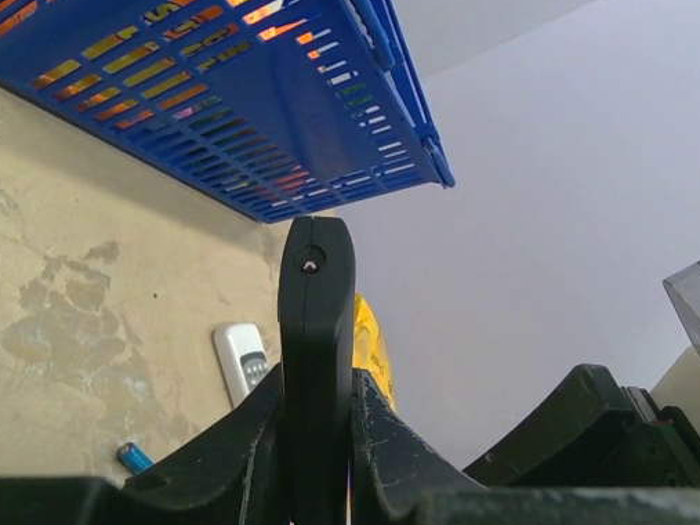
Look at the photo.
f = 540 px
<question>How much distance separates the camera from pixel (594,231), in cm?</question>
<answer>79.6cm</answer>
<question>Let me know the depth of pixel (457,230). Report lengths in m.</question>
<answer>0.868m</answer>
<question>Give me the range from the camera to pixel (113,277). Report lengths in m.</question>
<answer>0.342m</answer>
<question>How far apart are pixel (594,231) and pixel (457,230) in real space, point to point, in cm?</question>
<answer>20.3cm</answer>
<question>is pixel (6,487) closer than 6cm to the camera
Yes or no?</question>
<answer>yes</answer>
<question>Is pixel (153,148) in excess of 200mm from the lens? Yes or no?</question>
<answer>yes</answer>
